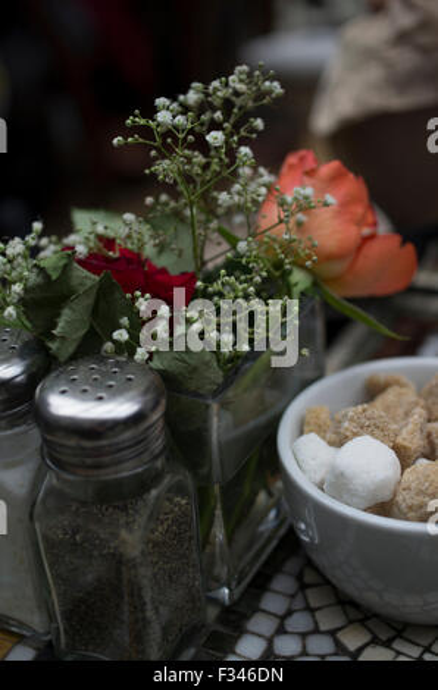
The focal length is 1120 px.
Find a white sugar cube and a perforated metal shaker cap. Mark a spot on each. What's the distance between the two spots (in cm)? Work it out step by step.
White sugar cube: at (363, 473), depth ≈ 32.9 cm
Perforated metal shaker cap: at (102, 416), depth ≈ 30.6 cm
Difference across the image ≈ 7.7 cm
Depth difference = 32.9 − 30.6 = 2.3 cm
Straight-line distance = √(difference across the image² + depth difference²) = √(7.7² + 2.3²) = 8.0 cm
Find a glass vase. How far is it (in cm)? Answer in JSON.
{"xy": [241, 458], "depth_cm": 36.4}
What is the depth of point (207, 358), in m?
0.337
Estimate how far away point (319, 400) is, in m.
0.389
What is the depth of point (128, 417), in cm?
30.8
